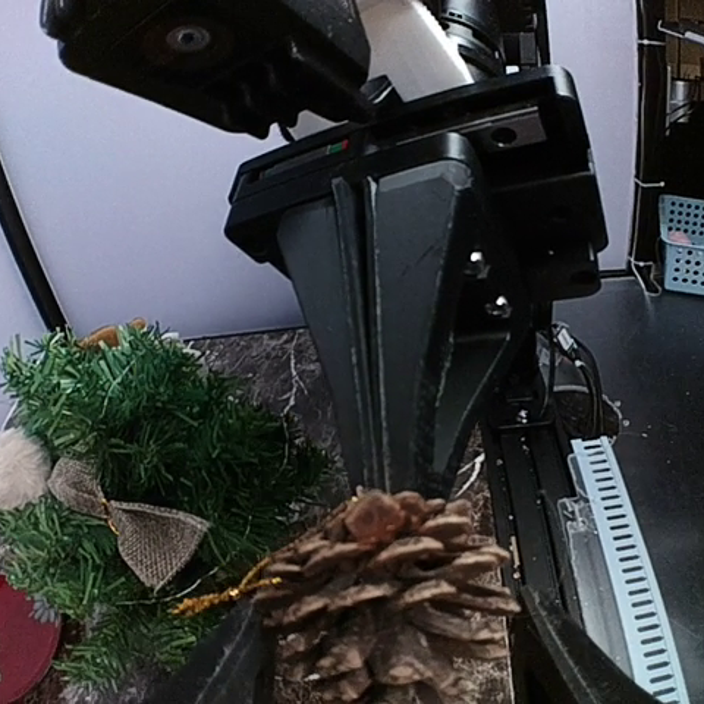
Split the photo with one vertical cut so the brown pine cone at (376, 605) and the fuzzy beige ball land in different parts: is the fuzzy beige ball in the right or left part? left
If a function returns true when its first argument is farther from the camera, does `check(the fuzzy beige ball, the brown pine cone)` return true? yes
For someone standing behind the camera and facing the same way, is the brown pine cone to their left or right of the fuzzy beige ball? right
